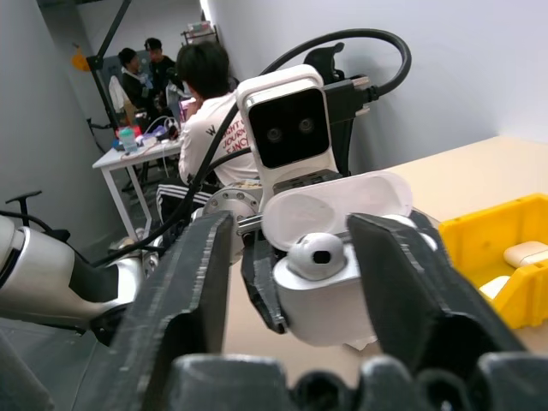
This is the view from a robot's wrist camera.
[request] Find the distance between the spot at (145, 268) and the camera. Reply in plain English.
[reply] Roughly 31.2 centimeters.
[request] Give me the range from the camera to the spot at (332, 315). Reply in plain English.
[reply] 10.9 centimeters.
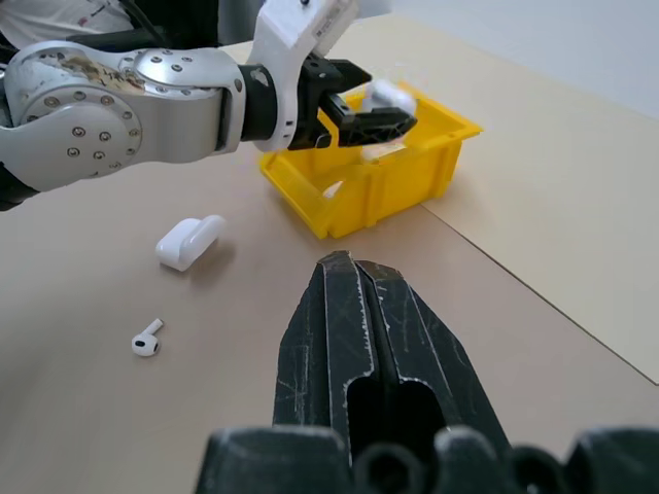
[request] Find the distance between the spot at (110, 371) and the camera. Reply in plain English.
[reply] Roughly 27.0 centimeters.
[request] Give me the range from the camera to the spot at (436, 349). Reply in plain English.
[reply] 6.4 centimeters.
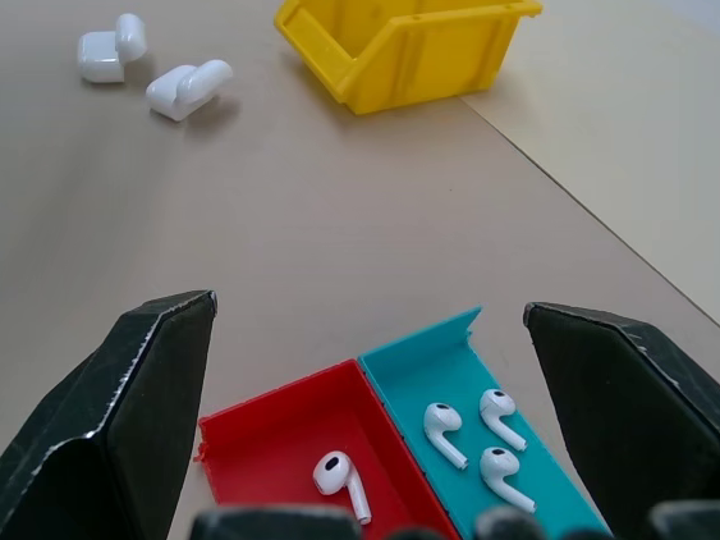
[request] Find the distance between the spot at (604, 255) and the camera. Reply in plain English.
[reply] Roughly 32.1 centimeters.
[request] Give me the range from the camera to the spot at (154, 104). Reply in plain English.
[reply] 34.0 centimeters.
